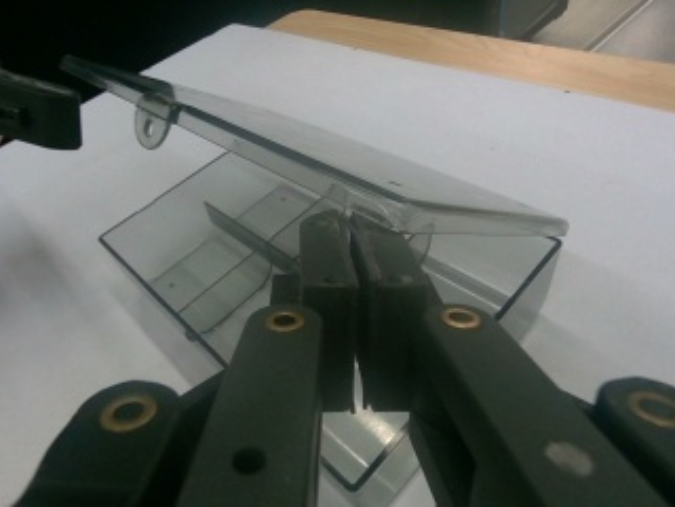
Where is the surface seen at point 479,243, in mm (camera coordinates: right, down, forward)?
(72, -5, 238)

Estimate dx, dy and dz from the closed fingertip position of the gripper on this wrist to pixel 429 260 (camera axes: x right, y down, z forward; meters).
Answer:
(0.045, -0.003, 0.129)

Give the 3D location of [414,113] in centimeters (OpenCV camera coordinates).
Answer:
(5.7, -10.5, 34.6)

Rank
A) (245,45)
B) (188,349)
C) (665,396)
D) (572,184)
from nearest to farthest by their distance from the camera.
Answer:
(665,396) → (188,349) → (572,184) → (245,45)

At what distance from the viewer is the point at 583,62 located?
1.294ft

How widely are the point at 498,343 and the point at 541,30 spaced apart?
219.2 cm

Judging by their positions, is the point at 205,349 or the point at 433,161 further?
the point at 433,161

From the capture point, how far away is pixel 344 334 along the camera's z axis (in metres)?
0.080

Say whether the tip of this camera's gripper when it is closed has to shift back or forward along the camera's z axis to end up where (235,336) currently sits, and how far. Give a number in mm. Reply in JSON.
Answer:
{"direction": "forward", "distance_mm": 115}

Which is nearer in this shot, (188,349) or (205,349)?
(205,349)

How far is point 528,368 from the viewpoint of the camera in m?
0.062

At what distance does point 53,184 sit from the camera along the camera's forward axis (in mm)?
362

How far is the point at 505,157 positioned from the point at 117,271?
0.253 m

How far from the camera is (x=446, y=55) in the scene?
44.4 centimetres

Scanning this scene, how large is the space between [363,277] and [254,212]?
0.217 m

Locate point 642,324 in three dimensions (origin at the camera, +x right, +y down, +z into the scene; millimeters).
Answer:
(130, 30, 202)

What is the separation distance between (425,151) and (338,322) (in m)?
0.252

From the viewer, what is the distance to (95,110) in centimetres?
44.4

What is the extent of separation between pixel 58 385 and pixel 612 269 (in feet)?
0.920

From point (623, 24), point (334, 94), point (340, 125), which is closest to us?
point (340, 125)

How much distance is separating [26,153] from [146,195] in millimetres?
177

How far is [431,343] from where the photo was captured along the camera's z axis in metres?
0.070

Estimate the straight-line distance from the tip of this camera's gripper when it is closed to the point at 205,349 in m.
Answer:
0.086

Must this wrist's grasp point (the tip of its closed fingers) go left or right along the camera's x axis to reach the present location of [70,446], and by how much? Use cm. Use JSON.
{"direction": "left", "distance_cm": 3.2}

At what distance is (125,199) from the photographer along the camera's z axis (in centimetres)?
33.1

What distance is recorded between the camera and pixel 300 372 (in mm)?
61

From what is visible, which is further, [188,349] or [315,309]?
[188,349]
